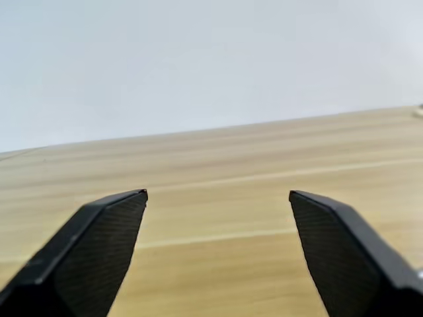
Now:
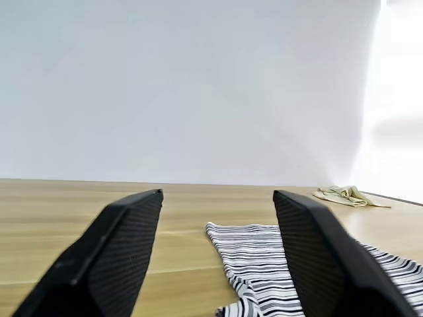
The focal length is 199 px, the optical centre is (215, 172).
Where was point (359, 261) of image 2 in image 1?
on the gripper
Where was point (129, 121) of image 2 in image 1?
[144, 54]
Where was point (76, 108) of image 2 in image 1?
[85, 50]
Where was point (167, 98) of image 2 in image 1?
[185, 9]
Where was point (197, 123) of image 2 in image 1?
[230, 38]
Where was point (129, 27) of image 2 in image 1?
out of view
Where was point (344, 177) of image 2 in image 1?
out of view
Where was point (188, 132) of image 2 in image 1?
[219, 55]
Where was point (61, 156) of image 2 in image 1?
[87, 112]
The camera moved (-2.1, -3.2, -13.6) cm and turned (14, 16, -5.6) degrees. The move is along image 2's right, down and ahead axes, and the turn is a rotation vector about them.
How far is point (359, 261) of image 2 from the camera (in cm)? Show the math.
In image 1: it moves with the camera, so can't triangulate
Depth by eye: about 5.1 cm
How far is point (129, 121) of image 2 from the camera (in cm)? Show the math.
In image 1: (144, 54)
Lens distortion: small
Corrected for the turn = (144, 54) rotated by (-14, -16, 5.6) degrees = (96, 93)
Parallax in x = 96 - 129 = -33 px
Pixels from centre = 96 - 215 = -119 px
Depth = (focal length * move right - pixels from centre * move ahead) / parallax = (199 * (-2.1) - (-119) * (-13.6)) / (-33) = (-417.9 - 1618.4) / (-33) = -2036.3 / (-33) = 61.7 cm
